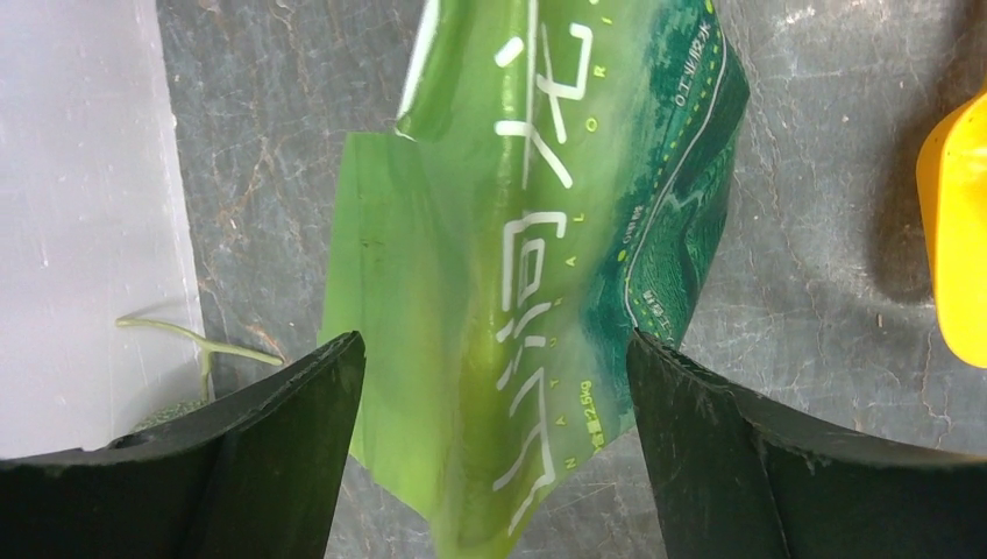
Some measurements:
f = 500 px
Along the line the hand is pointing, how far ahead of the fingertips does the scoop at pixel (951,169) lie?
8.9 cm
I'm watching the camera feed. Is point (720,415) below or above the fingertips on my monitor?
below
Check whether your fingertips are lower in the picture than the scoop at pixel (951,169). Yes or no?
yes
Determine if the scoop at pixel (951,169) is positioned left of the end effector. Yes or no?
no
